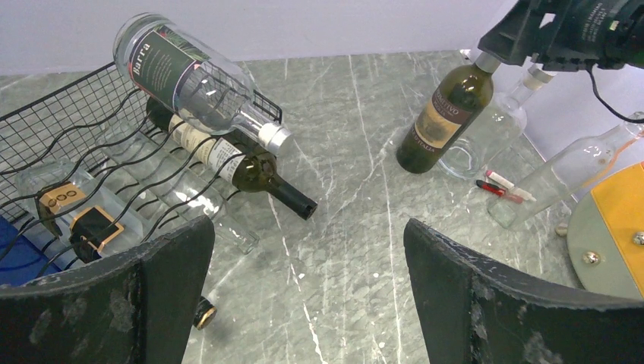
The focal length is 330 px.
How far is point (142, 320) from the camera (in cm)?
8.8
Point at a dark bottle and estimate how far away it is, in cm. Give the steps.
Position in the image: (462, 98)
Edges: (432, 97), (465, 127)
Apparent size = √((465 - 432)² + (127 - 97)²) = 45 px
Actual size ≈ 6.6 cm
Depth = focal length × actual size / apparent size = 330 × 6.6 / 45 = 48.4 cm
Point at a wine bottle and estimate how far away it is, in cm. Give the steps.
Position in the image: (173, 66)
Edges: (119, 30), (286, 144)
Apparent size = √((286 - 119)² + (144 - 30)²) = 202 px
Actual size ≈ 23.9 cm
Depth = focal length × actual size / apparent size = 330 × 23.9 / 202 = 39.0 cm
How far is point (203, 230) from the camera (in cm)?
13.5
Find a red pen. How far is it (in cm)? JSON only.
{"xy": [490, 187], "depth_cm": 62.2}
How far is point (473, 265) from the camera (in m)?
0.091
